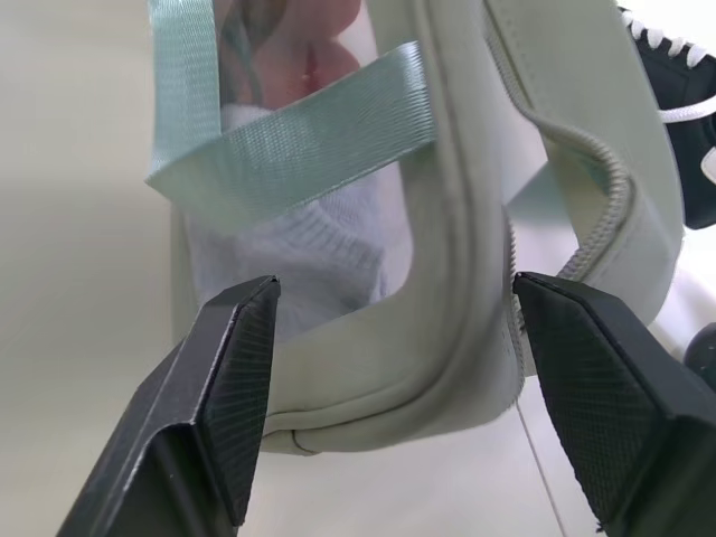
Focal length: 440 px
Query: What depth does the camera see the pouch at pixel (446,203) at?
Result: about 8.9 cm
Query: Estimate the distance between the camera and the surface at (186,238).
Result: about 19.2 cm
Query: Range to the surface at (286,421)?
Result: about 11.4 cm
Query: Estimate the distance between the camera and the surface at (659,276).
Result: about 10.5 cm
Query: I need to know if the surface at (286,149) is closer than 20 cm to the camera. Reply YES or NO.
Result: YES
